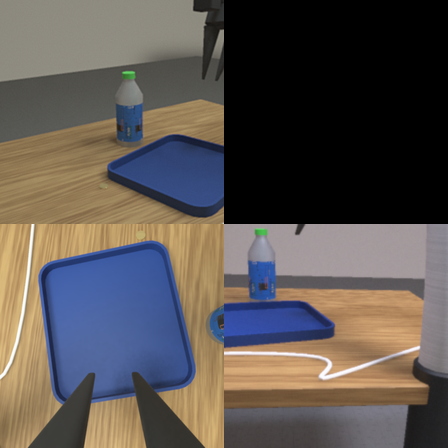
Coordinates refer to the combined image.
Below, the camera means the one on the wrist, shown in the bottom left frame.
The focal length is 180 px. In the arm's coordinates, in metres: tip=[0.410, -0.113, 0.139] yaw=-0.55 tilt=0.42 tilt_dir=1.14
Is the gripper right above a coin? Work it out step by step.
Coin: at (140, 235)
Spot straight below the gripper: (118, 365)
Error right in the image ~ 0.048 m
Error up in the image ~ 0.242 m
Image right, in the arm's axes = (cos(yaw), sin(yaw)) = (cos(-0.55), sin(-0.55)) = (0.853, -0.523)
Image up, in the arm's axes = (-sin(yaw), cos(yaw)) = (0.523, 0.853)
Move = error right * image right + error up * image up = 0.048 * (0.853, -0.523) + 0.242 * (0.523, 0.853) = (0.168, 0.181) m
New position = tip + move = (0.410, -0.113) + (0.168, 0.181) = (0.578, 0.068) m
Length of the move = sqrt(0.168**2 + 0.181**2) = 0.247 m
Lined up (within 0.02 m)? 0.247 >= 0.02, so no
